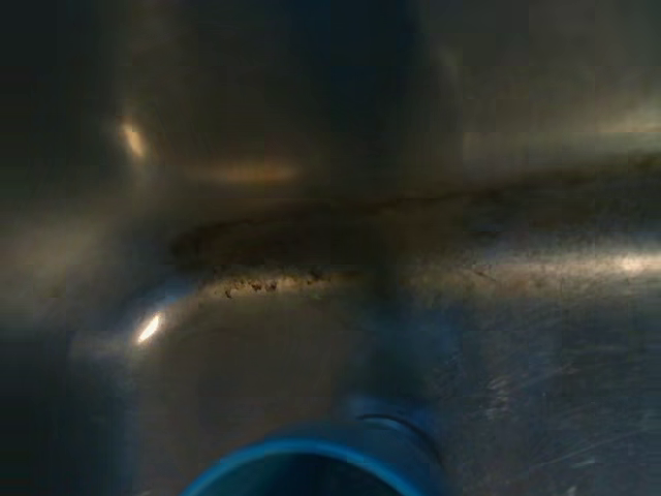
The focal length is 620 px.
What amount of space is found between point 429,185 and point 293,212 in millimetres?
57

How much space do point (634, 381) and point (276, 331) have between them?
0.139 m

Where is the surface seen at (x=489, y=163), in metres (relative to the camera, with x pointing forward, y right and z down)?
(0.237, 0.057, -0.034)

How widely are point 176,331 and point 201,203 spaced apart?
0.058 meters

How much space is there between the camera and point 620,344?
9.00 inches

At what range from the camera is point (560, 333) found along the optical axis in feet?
0.766

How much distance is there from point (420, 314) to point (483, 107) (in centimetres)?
8.3

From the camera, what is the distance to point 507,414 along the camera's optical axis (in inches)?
9.42

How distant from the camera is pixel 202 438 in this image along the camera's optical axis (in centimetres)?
27.2

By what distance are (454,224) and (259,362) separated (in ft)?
0.330

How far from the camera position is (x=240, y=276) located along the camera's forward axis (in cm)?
26.6

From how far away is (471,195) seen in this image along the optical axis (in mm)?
240

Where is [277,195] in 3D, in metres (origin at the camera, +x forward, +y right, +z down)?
(0.259, -0.026, -0.023)

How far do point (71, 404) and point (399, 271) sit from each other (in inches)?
6.30

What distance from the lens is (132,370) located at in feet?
0.910

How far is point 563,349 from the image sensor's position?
233 millimetres

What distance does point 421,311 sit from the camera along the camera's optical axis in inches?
9.70

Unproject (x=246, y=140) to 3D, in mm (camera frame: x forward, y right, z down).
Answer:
(254, -38, -46)
